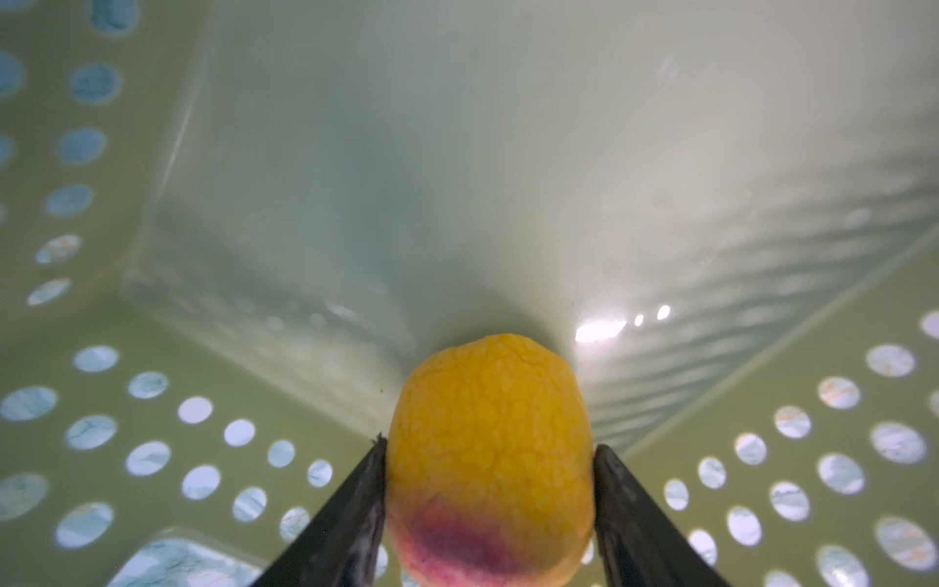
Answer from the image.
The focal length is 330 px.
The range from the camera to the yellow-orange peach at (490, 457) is 8 cm.
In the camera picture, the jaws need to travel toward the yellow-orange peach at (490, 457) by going up.
